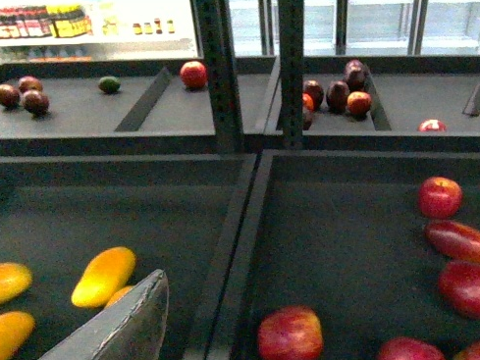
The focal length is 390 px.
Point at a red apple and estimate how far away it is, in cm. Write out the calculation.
Position in the image: (291, 334)
Opposite edges: (257, 336), (322, 336)
Span in pixels = 322 − 257 = 65 px
Actual span ≈ 8.3 cm
Distance from the camera = focal length × actual span / span in pixels = 390 × 8.3 / 65 = 49.8 cm
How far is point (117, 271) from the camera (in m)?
0.611
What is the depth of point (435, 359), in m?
0.445
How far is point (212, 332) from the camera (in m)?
0.479
